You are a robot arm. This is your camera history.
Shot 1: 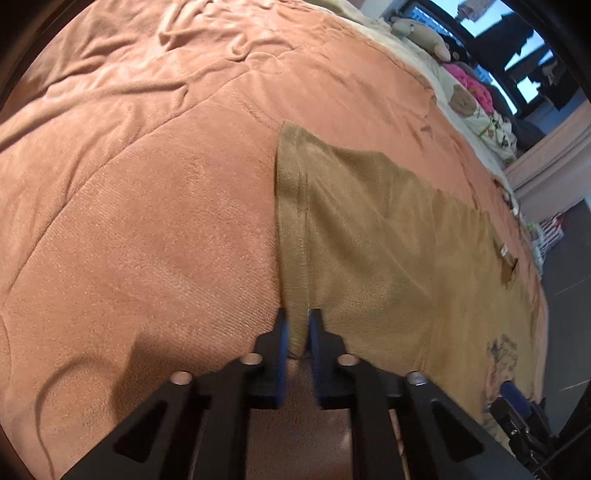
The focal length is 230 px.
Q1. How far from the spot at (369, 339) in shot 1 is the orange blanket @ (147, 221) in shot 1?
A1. 146 millimeters.

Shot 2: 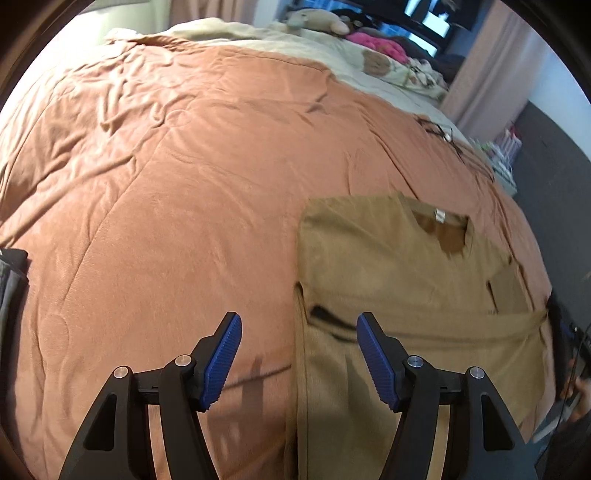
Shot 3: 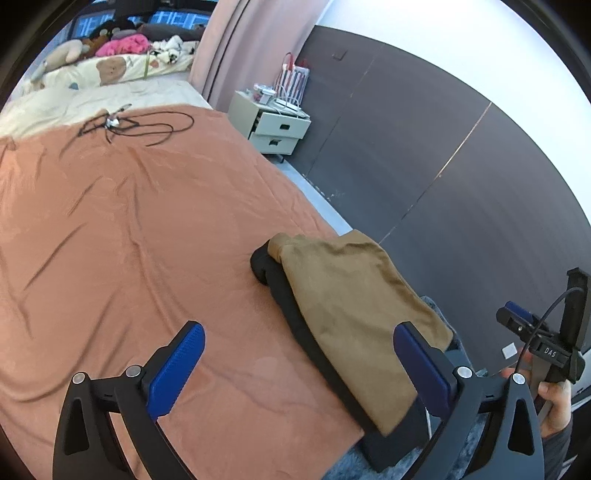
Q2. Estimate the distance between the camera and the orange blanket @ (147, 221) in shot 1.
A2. 102 millimeters.

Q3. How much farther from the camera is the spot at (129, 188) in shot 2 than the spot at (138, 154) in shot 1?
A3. 111 millimeters.

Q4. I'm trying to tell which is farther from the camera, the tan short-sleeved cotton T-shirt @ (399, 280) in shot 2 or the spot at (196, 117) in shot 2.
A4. The spot at (196, 117) in shot 2.

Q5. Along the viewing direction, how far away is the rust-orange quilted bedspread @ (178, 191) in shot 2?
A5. 240 millimeters.

